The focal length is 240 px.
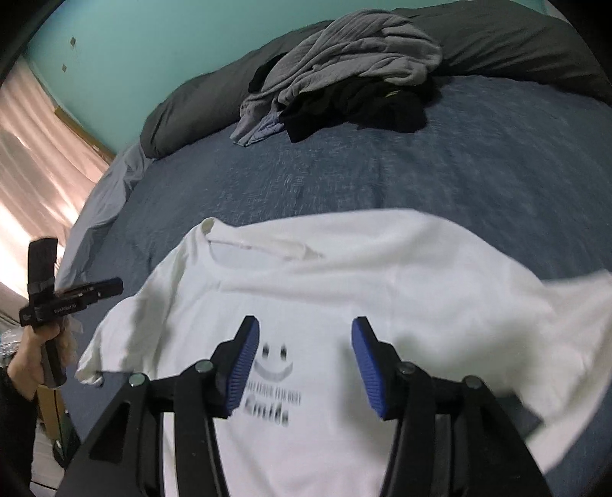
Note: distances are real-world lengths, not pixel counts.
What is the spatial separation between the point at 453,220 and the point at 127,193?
4.132 feet

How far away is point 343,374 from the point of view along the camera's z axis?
17.6 centimetres

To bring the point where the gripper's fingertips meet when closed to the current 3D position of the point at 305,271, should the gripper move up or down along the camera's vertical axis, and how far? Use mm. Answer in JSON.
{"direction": "up", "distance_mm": 29}

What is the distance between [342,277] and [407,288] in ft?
0.195

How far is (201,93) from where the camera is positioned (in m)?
0.598

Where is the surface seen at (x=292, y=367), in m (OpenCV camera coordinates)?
(-0.011, 0.095, 0.199)

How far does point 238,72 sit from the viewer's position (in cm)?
51.5

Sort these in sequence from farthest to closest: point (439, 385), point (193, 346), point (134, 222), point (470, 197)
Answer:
point (134, 222), point (193, 346), point (470, 197), point (439, 385)

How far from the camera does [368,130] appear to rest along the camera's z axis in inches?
13.68

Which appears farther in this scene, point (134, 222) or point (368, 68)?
point (134, 222)

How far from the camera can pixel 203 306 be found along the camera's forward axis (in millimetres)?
292

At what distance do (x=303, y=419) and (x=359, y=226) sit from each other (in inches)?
7.09

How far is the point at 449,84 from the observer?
1.051ft

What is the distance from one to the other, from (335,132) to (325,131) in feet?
0.076

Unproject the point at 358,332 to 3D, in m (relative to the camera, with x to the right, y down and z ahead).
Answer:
(0.025, 0.033, 0.107)

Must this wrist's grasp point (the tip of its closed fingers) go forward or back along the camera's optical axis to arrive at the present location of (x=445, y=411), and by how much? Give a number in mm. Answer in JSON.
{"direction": "back", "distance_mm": 68}

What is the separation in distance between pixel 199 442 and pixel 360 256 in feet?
0.617

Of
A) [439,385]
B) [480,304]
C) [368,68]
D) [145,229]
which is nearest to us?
[439,385]

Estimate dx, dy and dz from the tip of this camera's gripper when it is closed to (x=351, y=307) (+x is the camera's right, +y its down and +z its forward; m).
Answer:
(0.039, 0.002, 0.072)

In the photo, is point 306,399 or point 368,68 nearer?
point 306,399

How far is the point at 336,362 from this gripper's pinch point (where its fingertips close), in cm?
7.6

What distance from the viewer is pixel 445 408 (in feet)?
0.200

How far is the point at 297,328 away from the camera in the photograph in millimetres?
216

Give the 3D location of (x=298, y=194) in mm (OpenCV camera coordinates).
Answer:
(-11, -100, 331)

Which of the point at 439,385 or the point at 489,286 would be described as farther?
the point at 489,286

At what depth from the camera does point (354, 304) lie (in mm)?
202

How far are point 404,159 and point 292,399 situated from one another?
31.5 cm
